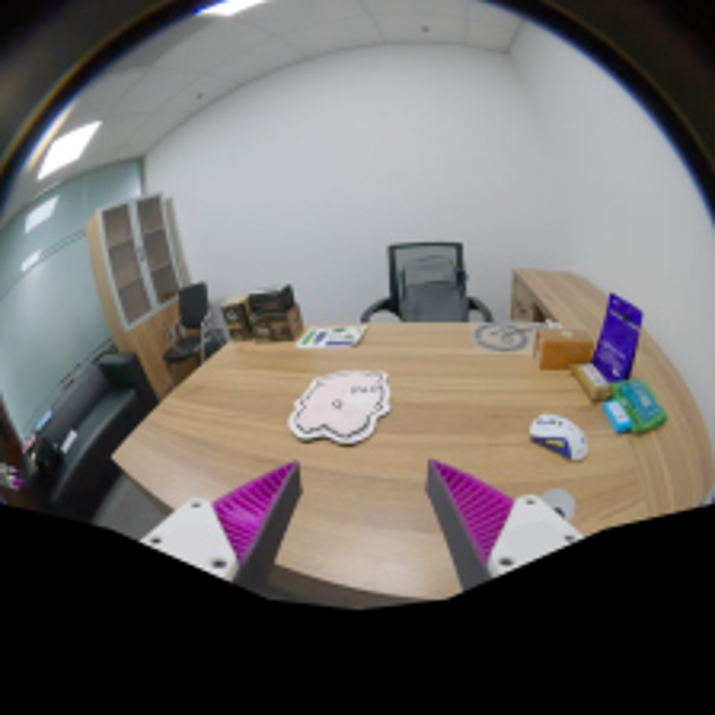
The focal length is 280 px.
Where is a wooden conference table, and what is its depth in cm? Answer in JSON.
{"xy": [384, 480], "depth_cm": 38.5}
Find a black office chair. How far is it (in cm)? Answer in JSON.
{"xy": [426, 282], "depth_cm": 133.8}
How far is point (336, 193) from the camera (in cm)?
168.0
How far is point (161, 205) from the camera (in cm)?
186.2
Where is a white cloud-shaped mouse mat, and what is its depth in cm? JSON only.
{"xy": [339, 403], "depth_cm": 55.9}
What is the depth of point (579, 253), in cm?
135.3
